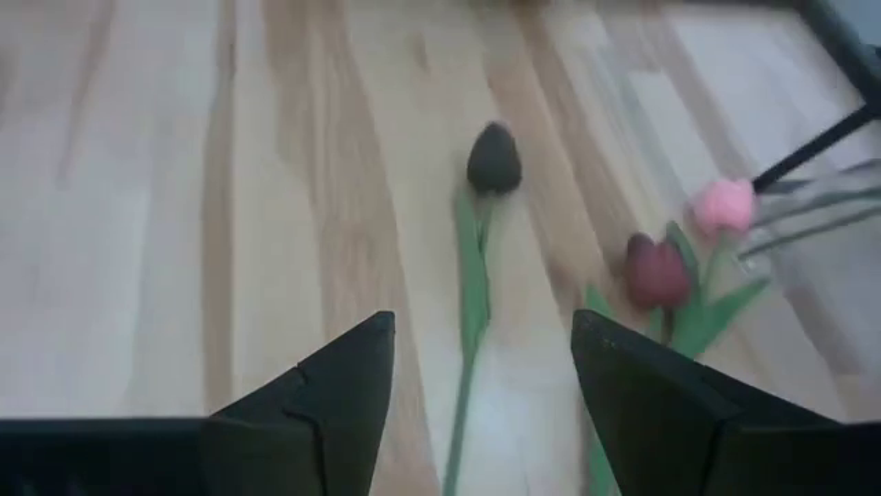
> wrist cam says up or down from the gripper's centerline for the dark tulip at (492, 157)?
A. up
B. down
A. up
> Tell me the along-axis distance from the gripper's tips to the dark tulip at (492, 157).
A. 10 cm
B. 6 cm
C. 17 cm
D. 30 cm
C. 17 cm
> Estimate the distance from the fingertips to the long green stem at (472, 303).
A. 20 cm
B. 30 cm
C. 14 cm
D. 44 cm
C. 14 cm
> Horizontally speaking, is the dark tulip at (492, 157) right of the tool tip?
A. Yes
B. No
A. Yes
